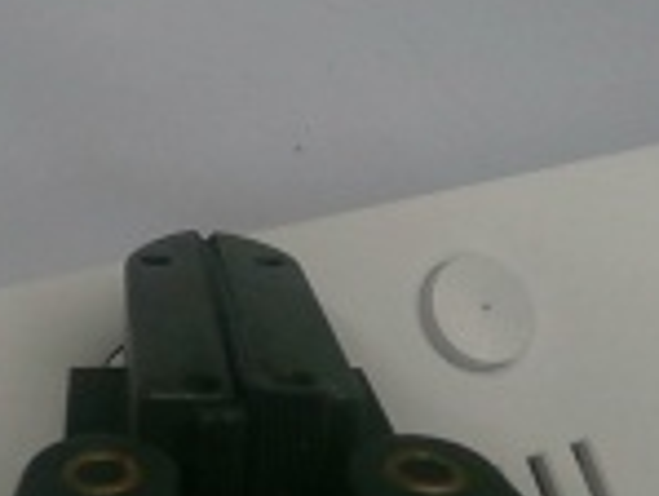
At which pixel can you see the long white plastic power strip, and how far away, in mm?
[577, 369], 132 mm

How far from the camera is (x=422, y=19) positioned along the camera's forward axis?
0.19m

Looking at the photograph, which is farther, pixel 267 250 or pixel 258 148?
pixel 258 148

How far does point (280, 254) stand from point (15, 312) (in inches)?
1.37

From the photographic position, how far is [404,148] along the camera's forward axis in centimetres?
17.4

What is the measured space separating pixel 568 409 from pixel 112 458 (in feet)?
0.24

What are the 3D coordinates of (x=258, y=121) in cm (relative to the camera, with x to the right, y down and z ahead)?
(-1.2, -2.1, 16.5)

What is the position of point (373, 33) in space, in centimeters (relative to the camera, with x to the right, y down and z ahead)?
(0.7, -3.9, 18.1)

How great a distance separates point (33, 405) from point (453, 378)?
0.171 feet

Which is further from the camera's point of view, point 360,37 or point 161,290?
point 360,37

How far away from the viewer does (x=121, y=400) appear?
85 millimetres

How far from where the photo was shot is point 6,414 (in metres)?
0.10

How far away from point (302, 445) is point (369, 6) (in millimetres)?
124

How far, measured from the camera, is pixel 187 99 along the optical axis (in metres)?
0.16

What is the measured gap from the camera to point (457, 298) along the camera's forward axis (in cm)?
12.8

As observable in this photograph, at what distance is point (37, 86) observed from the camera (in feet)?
0.50

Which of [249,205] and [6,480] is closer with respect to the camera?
[6,480]

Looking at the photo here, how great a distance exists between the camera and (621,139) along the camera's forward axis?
193mm
